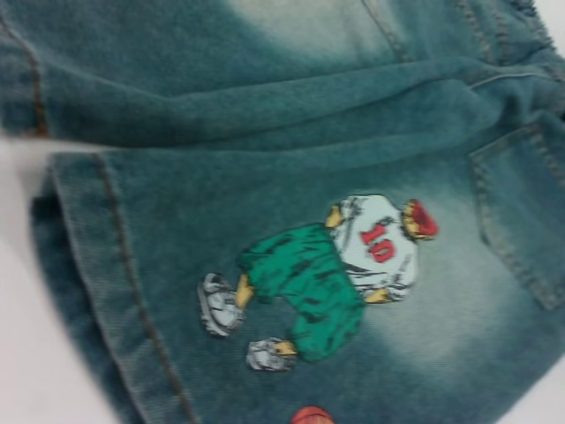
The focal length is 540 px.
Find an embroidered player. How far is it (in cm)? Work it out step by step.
Location: (351, 262)
Endpoints: (290, 229), (357, 330)
Size in the image = √((357 − 290)² + (330 − 229)²) = 121 px
True size ≈ 5.6 cm
Distance = focal length × true size ÷ size in the image = 540 × 5.6 ÷ 121 = 25.0 cm
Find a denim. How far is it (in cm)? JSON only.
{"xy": [293, 108], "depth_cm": 25.6}
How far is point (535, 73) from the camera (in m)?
0.40
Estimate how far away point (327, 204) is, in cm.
27.1
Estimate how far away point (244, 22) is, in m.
0.29
